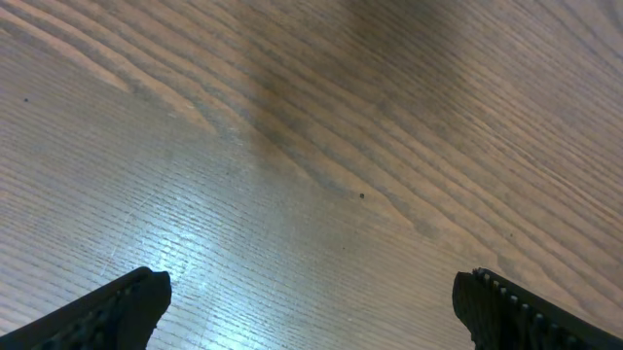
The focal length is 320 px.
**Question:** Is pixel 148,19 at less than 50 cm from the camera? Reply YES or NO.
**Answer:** YES

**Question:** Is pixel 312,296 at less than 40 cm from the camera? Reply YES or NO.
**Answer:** YES

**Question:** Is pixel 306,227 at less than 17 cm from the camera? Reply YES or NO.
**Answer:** NO

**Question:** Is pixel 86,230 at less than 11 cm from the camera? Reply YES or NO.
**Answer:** NO

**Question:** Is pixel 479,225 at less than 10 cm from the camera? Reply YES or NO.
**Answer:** NO

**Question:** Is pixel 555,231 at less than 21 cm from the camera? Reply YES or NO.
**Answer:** NO

